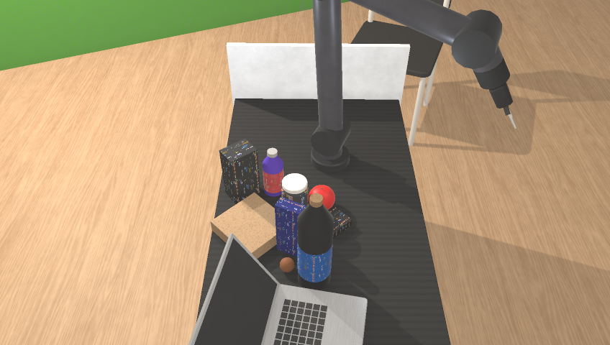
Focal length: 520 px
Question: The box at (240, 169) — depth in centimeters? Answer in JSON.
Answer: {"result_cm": 150}

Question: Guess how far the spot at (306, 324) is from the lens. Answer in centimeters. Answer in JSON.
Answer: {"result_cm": 127}

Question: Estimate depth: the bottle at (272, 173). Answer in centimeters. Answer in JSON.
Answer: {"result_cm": 153}

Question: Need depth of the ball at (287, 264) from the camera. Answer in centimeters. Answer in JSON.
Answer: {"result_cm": 137}

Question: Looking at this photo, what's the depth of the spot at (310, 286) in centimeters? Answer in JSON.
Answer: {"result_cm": 135}

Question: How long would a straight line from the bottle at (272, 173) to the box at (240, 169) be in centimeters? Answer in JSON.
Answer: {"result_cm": 10}

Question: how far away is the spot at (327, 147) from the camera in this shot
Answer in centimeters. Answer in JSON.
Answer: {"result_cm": 162}

